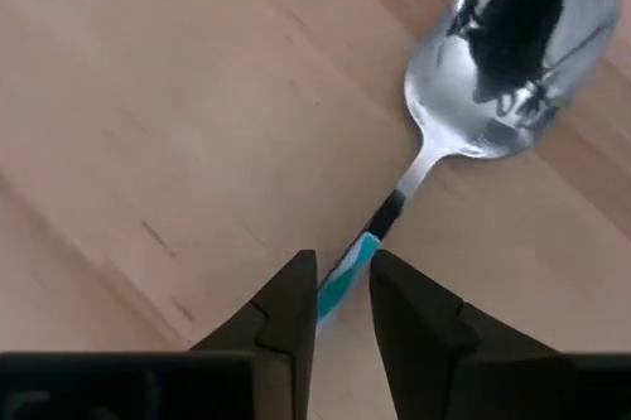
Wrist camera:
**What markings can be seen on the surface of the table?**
The table has a light wood grain with a few small dark streaks.

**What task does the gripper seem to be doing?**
Picking up a spoon

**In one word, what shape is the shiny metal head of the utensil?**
Oval

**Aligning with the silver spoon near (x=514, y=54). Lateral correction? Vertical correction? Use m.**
Right by 0.036 m, then up by 0.053 m

